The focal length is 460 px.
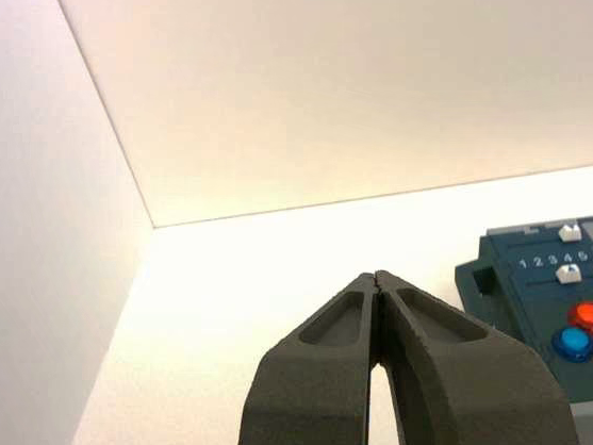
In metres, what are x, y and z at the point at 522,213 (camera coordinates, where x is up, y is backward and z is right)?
(0.013, -0.620, 0.318)

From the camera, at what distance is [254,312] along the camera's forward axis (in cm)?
57.0

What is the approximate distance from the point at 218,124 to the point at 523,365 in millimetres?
615

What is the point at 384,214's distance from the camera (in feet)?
2.209

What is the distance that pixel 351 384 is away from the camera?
0.244 ft

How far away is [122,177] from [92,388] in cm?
28.3

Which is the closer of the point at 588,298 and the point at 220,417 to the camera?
the point at 588,298

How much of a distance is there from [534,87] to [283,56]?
0.351 m

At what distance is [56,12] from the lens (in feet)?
1.832

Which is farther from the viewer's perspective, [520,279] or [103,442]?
[103,442]

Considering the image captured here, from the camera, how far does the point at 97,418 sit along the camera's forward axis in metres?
0.498

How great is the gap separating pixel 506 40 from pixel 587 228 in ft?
0.906

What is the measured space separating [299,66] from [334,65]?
0.046m

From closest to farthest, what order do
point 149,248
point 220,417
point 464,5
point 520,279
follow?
point 520,279, point 220,417, point 464,5, point 149,248

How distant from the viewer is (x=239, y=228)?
2.326ft

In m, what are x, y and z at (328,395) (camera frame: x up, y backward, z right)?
(-0.027, -0.072, 0.005)

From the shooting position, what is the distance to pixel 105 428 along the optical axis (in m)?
0.487

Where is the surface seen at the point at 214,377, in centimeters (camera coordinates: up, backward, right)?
(-16.6, -50.7, -8.6)

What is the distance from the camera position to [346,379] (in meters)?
0.076

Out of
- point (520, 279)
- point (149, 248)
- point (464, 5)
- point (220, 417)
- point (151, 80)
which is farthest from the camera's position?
point (149, 248)

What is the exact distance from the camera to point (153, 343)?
56.2 centimetres

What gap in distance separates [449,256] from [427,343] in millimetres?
524

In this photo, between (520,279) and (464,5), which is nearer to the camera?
(520,279)
